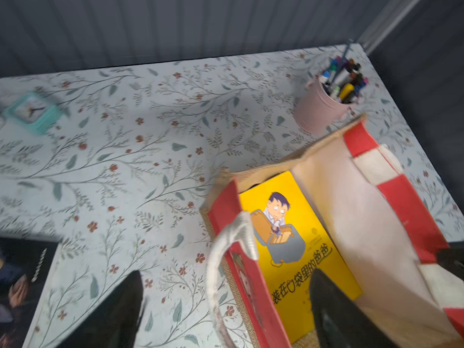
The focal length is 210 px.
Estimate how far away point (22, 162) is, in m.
0.380
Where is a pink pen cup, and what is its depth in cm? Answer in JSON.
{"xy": [318, 109], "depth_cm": 45.7}
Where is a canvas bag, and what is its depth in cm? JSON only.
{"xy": [357, 189], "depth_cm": 27.6}
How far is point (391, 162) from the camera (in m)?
0.238
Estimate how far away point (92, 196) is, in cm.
38.2
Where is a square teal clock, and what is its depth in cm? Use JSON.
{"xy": [33, 111], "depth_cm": 38.9}
